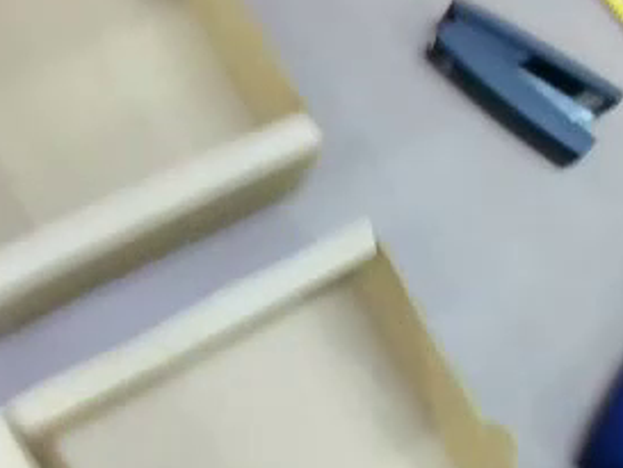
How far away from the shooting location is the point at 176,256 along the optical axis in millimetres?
446

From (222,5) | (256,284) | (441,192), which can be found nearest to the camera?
(256,284)

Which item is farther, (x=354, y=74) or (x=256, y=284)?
(x=354, y=74)

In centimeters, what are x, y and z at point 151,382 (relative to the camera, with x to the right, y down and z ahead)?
(-8.4, 7.7, 42.3)

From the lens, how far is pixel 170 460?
1.361 feet

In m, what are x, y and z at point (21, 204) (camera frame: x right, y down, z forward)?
(-0.158, -0.019, 0.435)

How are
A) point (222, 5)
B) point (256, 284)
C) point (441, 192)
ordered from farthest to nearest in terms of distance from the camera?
point (441, 192) → point (222, 5) → point (256, 284)

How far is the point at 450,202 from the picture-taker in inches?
19.19

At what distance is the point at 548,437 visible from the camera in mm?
463

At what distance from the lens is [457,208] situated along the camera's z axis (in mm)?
487

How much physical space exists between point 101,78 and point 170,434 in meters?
0.204

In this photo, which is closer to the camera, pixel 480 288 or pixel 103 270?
pixel 103 270

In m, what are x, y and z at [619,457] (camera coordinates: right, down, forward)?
(0.166, 0.118, 0.413)

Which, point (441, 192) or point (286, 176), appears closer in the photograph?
point (286, 176)

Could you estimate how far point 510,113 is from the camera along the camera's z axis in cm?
49.0

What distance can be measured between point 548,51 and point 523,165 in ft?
0.244

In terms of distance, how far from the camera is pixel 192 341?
1.167 feet

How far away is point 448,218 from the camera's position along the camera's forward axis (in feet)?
1.590

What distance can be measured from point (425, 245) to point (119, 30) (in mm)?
219

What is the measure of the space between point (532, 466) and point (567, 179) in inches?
7.16

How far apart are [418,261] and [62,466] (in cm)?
22.7

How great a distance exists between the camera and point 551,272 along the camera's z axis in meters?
0.490

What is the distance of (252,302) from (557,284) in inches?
8.47
